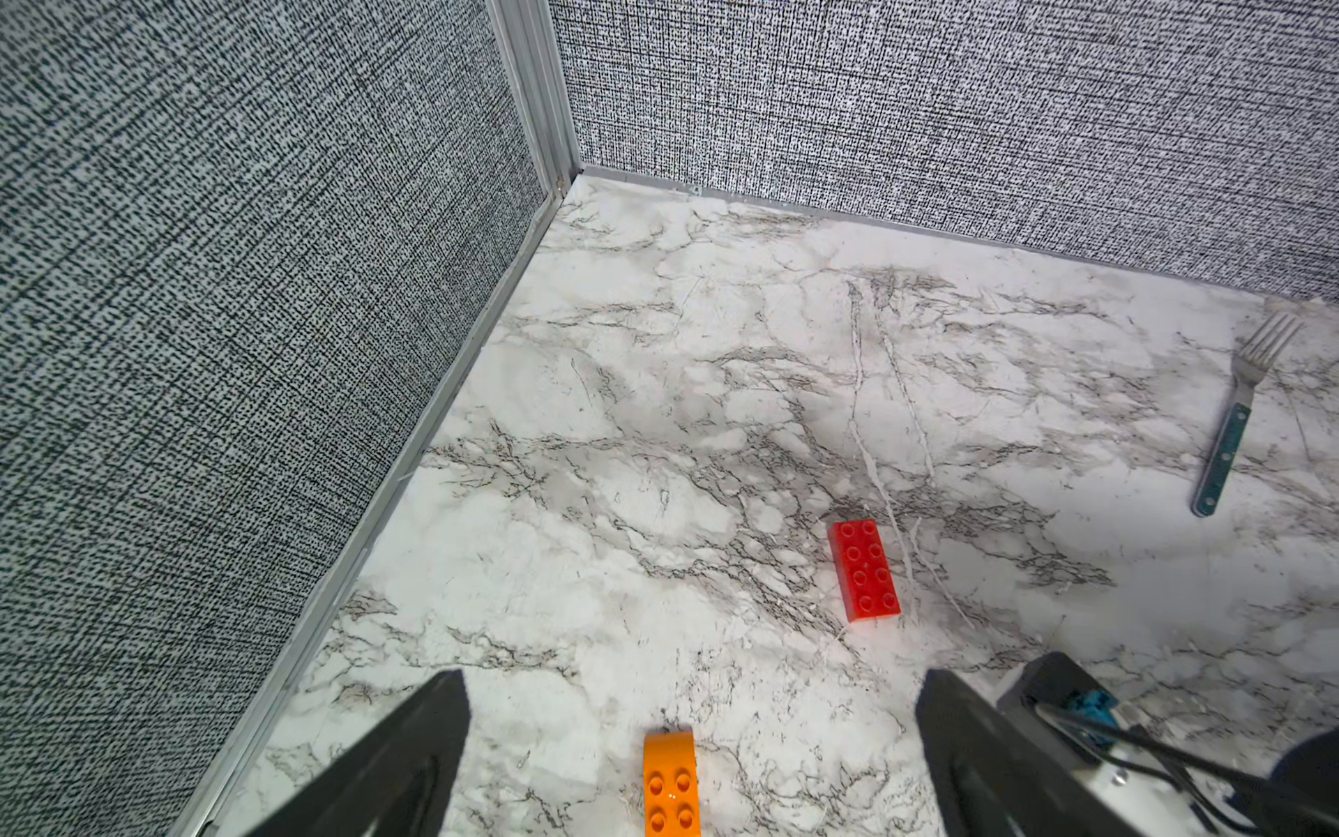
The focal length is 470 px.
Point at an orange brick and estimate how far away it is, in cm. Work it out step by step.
Pixel: (667, 754)
Endpoints: (643, 786), (697, 783)
Size in the image = sqrt((697 - 643)^2 + (786 - 783)^2) = 54 px
Actual size ≈ 3.1 cm
Depth = focal length * actual size / size in the image = 470 * 3.1 / 54 = 27.0 cm
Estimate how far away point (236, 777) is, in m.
0.311
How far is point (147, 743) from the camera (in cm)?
29.7
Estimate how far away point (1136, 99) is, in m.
0.405
